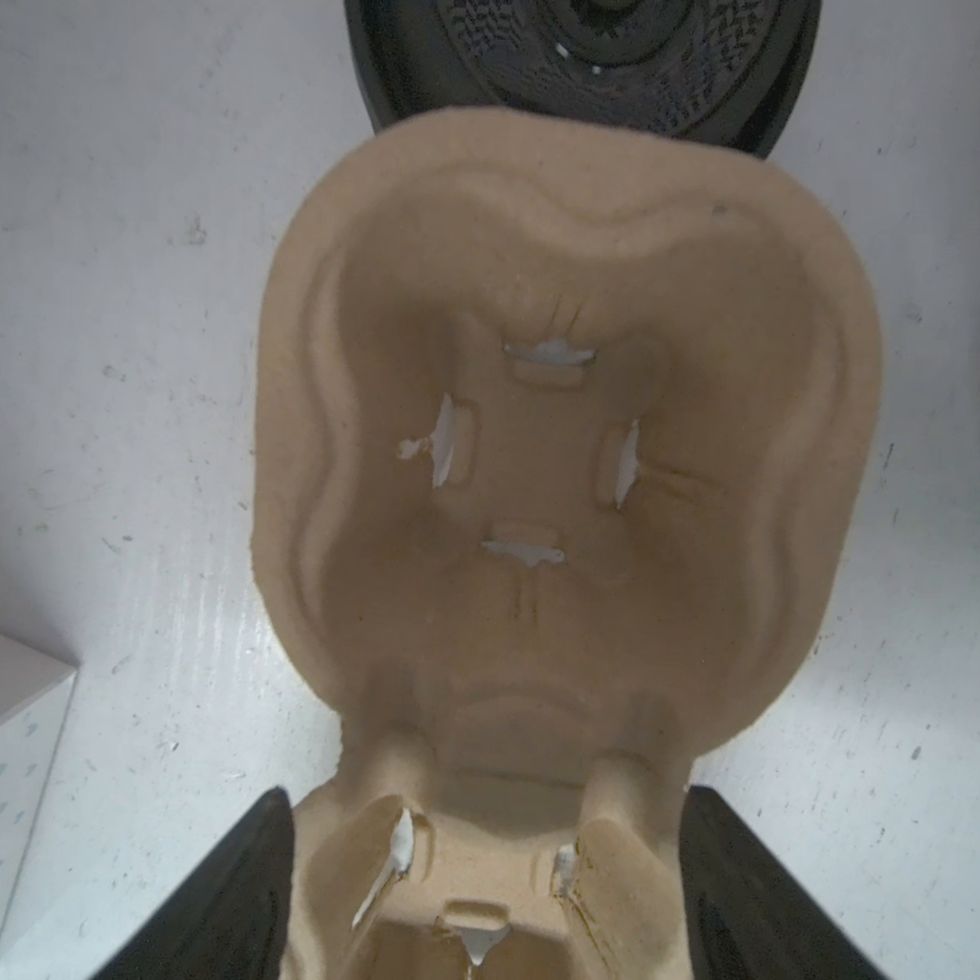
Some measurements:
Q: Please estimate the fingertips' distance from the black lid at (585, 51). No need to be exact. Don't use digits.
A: Twelve centimetres
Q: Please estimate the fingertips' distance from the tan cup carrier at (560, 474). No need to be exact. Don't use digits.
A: Seven centimetres
